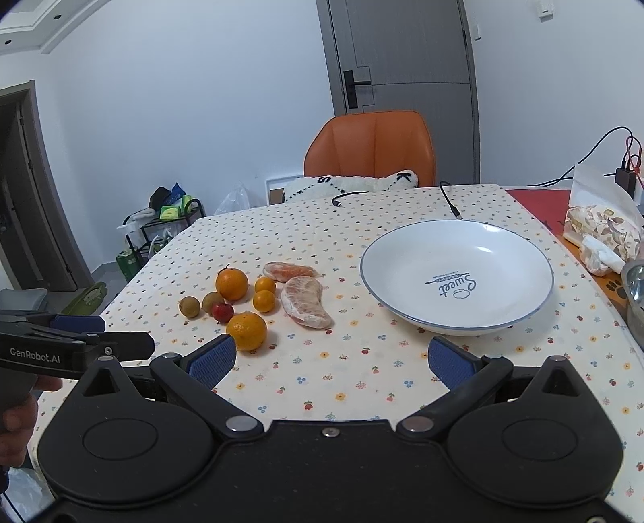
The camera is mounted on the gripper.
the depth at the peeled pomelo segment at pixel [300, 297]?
31.5 centimeters
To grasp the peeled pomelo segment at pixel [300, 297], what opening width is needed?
4.1 centimeters
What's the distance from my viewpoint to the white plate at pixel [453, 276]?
32.1 centimeters
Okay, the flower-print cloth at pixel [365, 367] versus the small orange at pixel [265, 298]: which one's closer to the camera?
the flower-print cloth
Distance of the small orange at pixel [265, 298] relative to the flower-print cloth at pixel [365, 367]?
13.8 centimeters
